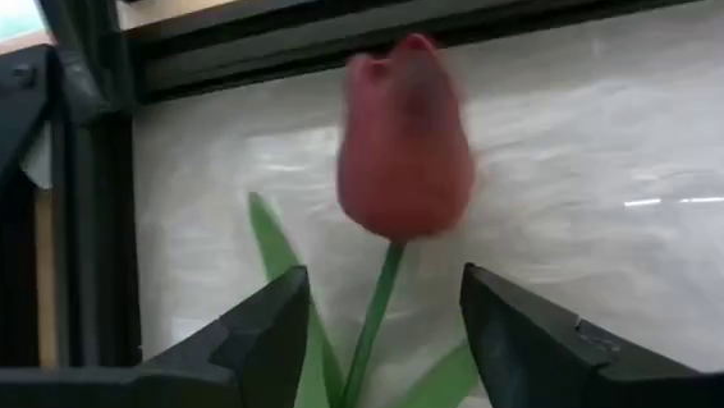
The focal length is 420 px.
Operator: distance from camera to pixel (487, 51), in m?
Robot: approximately 0.122 metres
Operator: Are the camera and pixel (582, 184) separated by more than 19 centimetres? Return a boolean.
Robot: false
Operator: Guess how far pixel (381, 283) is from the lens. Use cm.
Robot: approximately 12.5 centimetres
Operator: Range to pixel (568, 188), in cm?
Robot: approximately 11.5 centimetres
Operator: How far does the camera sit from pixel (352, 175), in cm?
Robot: approximately 9.4 centimetres
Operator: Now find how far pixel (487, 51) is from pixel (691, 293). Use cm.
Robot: approximately 8.4 centimetres
